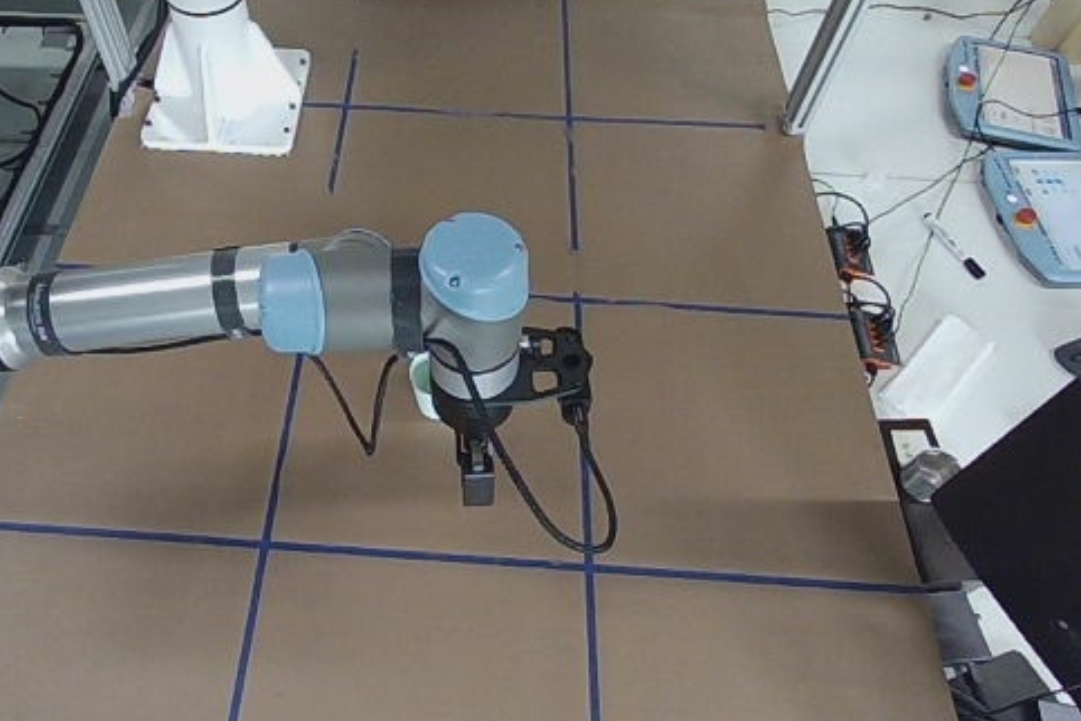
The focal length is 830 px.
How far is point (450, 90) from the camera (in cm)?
150.6
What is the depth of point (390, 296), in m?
0.580
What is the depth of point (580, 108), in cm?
147.3
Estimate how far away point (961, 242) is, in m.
1.436
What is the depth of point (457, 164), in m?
1.397
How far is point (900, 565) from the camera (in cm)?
100.6
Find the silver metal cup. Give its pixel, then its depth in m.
(923, 473), 1.083 m
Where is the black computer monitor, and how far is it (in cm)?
(1055, 507), 81.6 cm
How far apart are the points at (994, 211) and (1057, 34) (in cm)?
54.1
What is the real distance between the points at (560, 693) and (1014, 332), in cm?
97.4
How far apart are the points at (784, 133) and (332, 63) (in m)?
0.818
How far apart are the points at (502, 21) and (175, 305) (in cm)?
113.6
